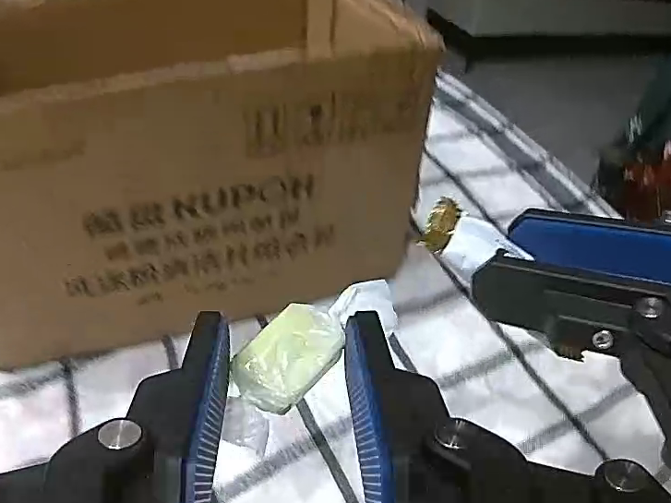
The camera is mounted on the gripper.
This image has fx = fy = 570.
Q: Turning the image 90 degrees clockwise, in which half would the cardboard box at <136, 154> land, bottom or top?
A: Top.
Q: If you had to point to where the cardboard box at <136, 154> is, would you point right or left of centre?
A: Left.
